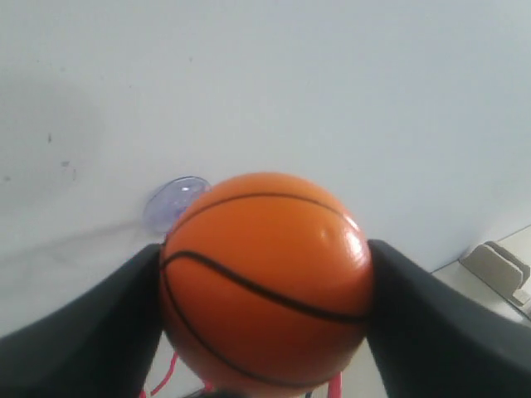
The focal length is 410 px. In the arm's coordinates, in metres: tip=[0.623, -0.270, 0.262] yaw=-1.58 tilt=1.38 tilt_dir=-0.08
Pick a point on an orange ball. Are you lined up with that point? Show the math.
Orange ball: pixel (265, 282)
Going straight down, the gripper lands at: (269, 289)
Gap right in the image ≈ -0.008 m
Gap up in the image ≈ -0.016 m
Image right, in the arm's axes = (cos(yaw), sin(yaw)) = (cos(-1.58), sin(-1.58)) = (-0.009, -1.000)
Image up, in the arm's axes = (-sin(yaw), cos(yaw)) = (1.000, -0.009)
Move = gap right × image right + gap up × image up = -0.008 × (-0.009, -1.000) + (-0.016) × (1.000, -0.009) = (-0.016, 0.008) m
New position = tip + move = (0.623, -0.270) + (-0.016, 0.008) = (0.607, -0.262) m
Distance to move = √((-0.016)² + 0.008²) = 0.018 m
Lined up (within 0.02 m)? 0.018 < 0.02, so yes
